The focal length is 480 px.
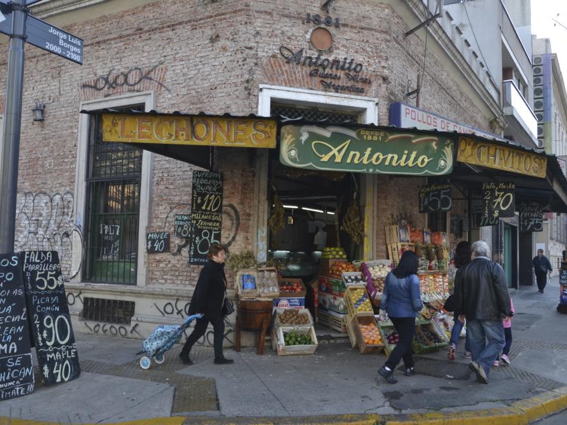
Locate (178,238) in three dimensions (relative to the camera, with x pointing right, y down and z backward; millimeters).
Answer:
(-1825, 461, -8365)

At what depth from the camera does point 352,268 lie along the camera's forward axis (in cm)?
821

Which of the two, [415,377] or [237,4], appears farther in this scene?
[237,4]

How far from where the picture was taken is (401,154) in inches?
271

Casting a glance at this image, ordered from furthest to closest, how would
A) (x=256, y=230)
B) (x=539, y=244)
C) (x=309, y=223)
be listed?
(x=539, y=244) → (x=309, y=223) → (x=256, y=230)

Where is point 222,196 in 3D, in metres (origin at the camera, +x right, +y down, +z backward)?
(-1.03, -0.27, -8.12)

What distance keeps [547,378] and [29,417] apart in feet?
20.7

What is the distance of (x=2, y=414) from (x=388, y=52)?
7.98 meters

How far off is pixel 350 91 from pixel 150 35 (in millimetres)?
3935

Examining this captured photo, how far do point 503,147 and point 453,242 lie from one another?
4936 mm

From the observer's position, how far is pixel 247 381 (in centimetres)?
587

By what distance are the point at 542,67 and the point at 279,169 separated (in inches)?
866

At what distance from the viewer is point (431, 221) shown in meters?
10.8

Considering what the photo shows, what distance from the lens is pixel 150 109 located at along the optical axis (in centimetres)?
887

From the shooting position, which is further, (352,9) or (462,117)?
(462,117)

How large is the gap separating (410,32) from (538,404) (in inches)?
281

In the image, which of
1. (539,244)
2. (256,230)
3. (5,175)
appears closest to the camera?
(5,175)

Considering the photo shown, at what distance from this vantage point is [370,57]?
871 cm

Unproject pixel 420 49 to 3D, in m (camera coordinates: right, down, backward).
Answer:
(2.97, -3.53, -10.21)

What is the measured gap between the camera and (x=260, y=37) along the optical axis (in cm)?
822

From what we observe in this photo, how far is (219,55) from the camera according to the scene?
27.4 ft

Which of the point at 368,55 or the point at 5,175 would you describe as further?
the point at 368,55

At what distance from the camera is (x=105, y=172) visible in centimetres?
941
